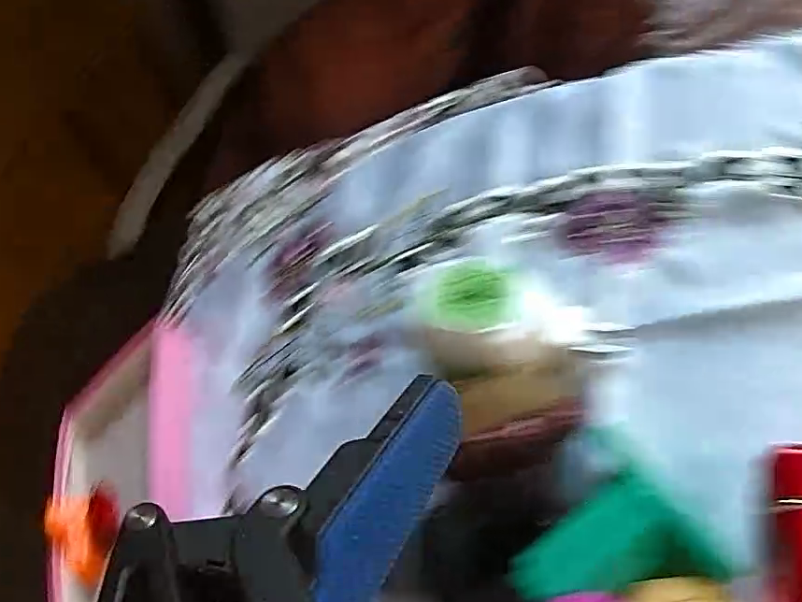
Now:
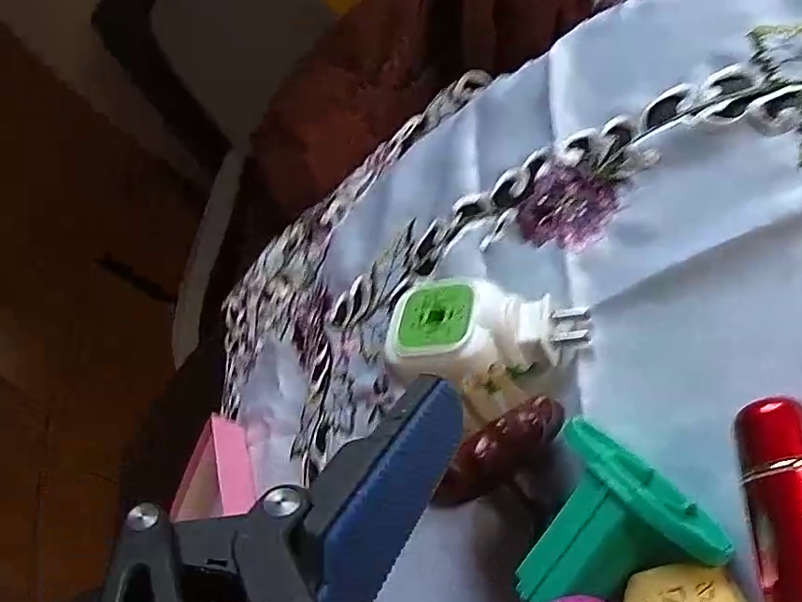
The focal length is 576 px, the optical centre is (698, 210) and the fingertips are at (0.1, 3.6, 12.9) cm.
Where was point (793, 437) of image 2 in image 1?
out of view
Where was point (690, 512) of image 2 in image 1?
[712, 530]
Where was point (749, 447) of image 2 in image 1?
[775, 482]
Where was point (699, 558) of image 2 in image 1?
[710, 574]
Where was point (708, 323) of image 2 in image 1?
[741, 368]
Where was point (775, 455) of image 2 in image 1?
[800, 493]
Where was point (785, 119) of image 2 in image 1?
out of view
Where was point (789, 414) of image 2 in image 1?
out of view
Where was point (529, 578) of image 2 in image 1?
[526, 570]
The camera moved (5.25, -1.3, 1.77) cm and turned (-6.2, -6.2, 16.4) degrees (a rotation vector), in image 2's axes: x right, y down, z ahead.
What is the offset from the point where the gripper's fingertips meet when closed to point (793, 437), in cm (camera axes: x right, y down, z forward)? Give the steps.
Same point in image 1: out of view, so can't triangulate
Depth ≈ 16.0 cm
Right of the camera ≈ 2.8 cm
Down from the camera ≈ 6.7 cm
From the fingertips = (right, down, depth) - fingertips = (2.8, 6.7, 16.0) - (0.1, 3.6, 12.9) = (2.7, 3.1, 3.1) cm
Would the fingertips close on that exact spot? no
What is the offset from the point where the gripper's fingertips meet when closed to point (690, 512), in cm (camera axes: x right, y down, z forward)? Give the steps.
Same point in image 1: (712, 530)
Lens distortion: too large to triangulate
Depth ≈ 15.8 cm
Right of the camera ≈ -0.3 cm
Down from the camera ≈ 9.2 cm
From the fingertips = (right, down, depth) - fingertips = (-0.3, 9.2, 15.8) - (0.1, 3.6, 12.9) = (-0.4, 5.6, 2.9) cm
Would the fingertips close on that exact spot? no
